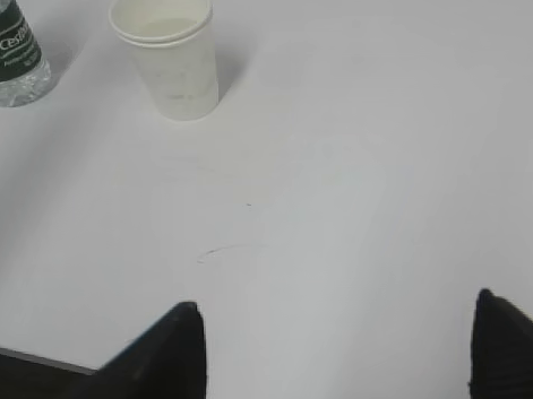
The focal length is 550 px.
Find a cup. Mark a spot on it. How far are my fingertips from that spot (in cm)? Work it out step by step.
Where the fingertips would meet: pixel (339, 335), depth: about 12.1 cm
Cup: pixel (171, 48), depth: about 37.4 cm
Forward = object depth - fingertip depth = 37.4 - 12.1 = 25.3 cm
Right of the fingertips: about -11.5 cm
Down from the fingertips: about -14.0 cm
Straight-line distance = sqrt(forward^2 + right^2 + down^2) = sqrt(25.3^2 + (-11.5)^2 + (-14.0)^2) = 31.1 cm
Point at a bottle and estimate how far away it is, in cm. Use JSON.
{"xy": [9, 48], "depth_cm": 42.6}
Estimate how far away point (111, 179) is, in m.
0.43
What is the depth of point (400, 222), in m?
0.41
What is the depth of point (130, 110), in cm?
47.5
